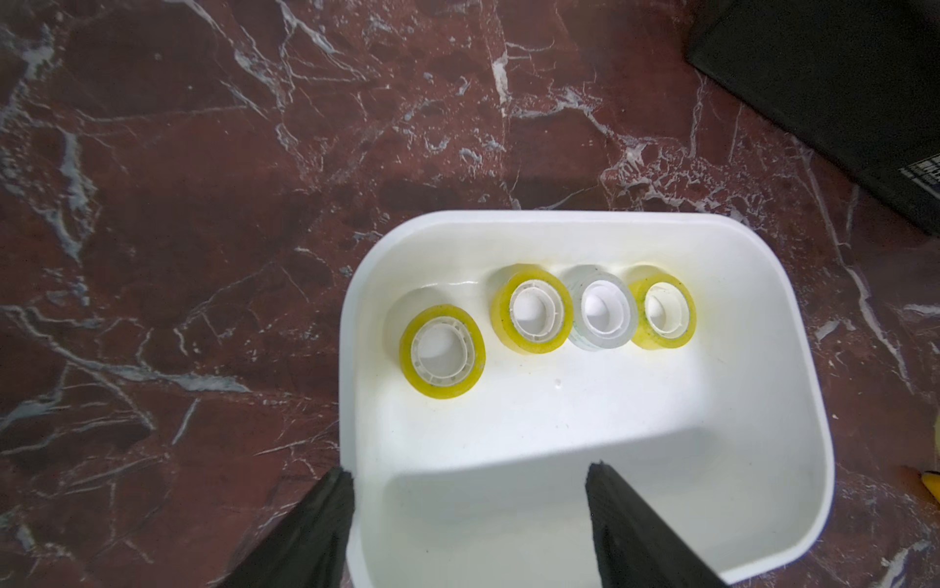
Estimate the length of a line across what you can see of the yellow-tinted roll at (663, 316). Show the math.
Physical size ~ 4.7 cm
Edge pixels: (661, 273), (665, 347)
Size in the image = sqrt((665 - 661)**2 + (347 - 273)**2) = 74 px
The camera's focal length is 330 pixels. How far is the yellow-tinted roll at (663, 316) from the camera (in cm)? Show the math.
Distance from the camera = focal length * physical size / size in the image = 330 * 4.7 / 74 = 21.0 cm
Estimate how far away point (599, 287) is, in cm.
21.6
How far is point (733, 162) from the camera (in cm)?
29.3
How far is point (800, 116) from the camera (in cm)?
29.6
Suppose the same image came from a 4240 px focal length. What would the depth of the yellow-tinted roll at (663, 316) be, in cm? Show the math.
Distance from the camera = focal length * physical size / size in the image = 4240 * 4.7 / 74 = 269.3 cm
